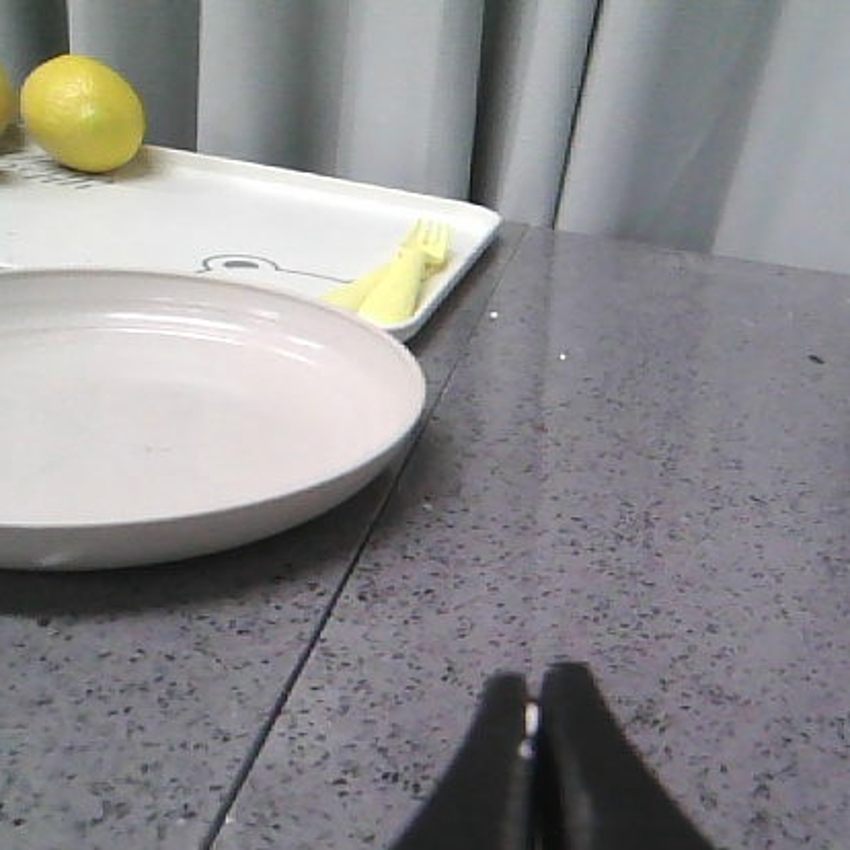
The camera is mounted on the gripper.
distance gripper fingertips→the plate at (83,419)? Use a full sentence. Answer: The straight-line distance between the gripper tips and the plate at (83,419) is 27.3 cm.
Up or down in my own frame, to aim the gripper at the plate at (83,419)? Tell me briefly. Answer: Move down.
